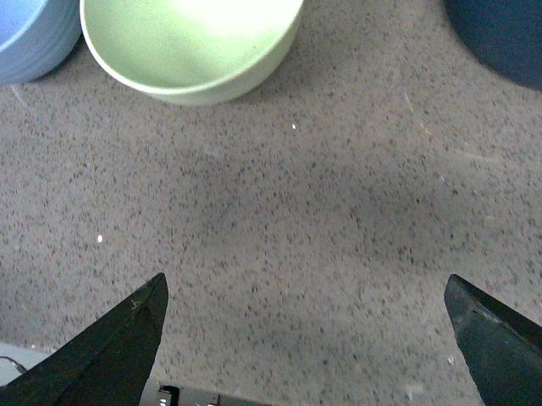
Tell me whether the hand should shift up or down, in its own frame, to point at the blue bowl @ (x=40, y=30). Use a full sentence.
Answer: In the tool frame, the vertical direction toward the blue bowl @ (x=40, y=30) is up.
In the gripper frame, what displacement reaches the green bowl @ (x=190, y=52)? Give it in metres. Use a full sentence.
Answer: The hand-frame displacement from the fingertips to the green bowl @ (x=190, y=52) is 0.068 metres to the left, 0.045 metres up and 0.193 metres forward.
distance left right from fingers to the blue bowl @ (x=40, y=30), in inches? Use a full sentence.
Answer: The horizontal offset in the image from the tool tip to the blue bowl @ (x=40, y=30) is 6.1 inches to the left.
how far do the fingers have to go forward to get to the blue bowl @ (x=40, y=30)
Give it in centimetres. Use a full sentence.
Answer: The fingertips would draw even with the blue bowl @ (x=40, y=30) after a forward move of 16.2 centimetres.
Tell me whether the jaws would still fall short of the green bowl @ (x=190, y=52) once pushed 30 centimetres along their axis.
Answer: No.
